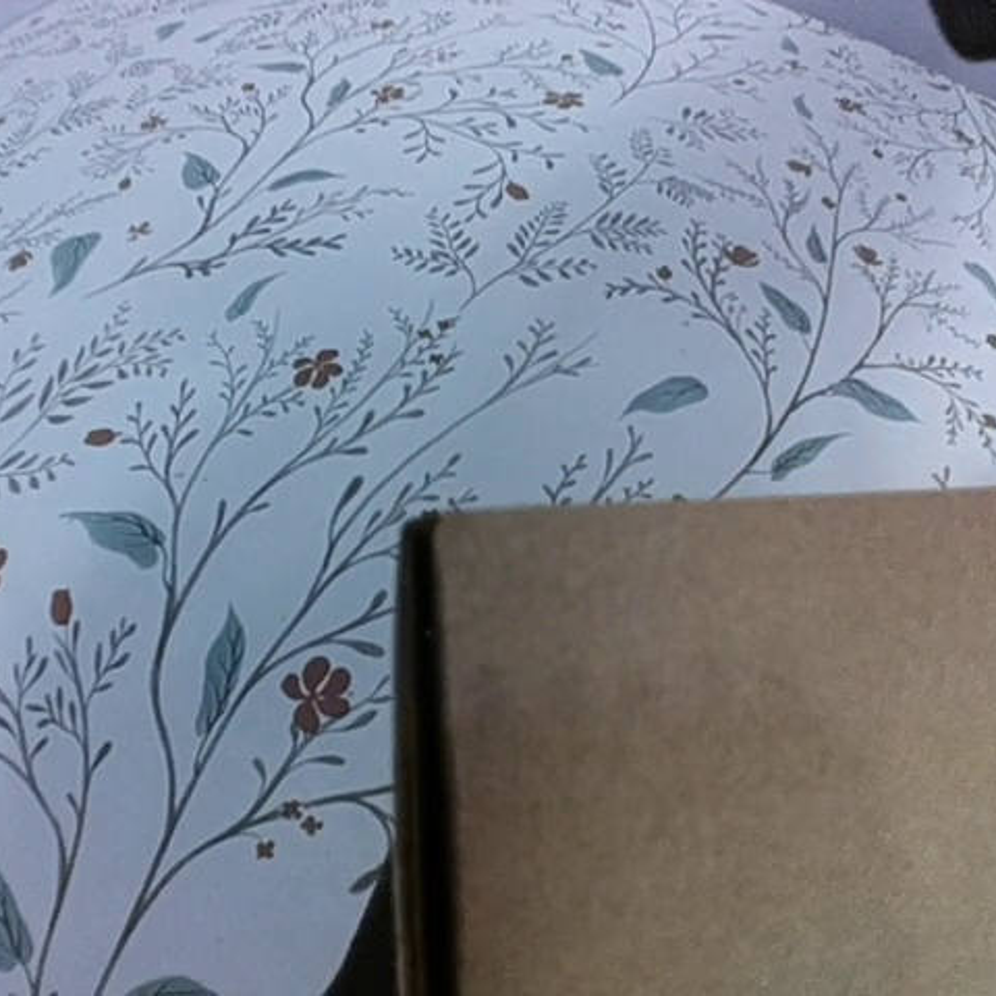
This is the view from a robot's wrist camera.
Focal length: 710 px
**Up or down, going by the wrist camera, to point the end effector at the plain brown paper box at (731, 748)?
A) down
B) up**
B) up

**Is the plain brown paper box at (731, 748) on the left or right of the gripper as seen in the photo?
A) right
B) left**
A) right

**What is the distance between the camera and the plain brown paper box at (731, 748)?
A) 0.043 meters
B) 0.062 meters**
A) 0.043 meters

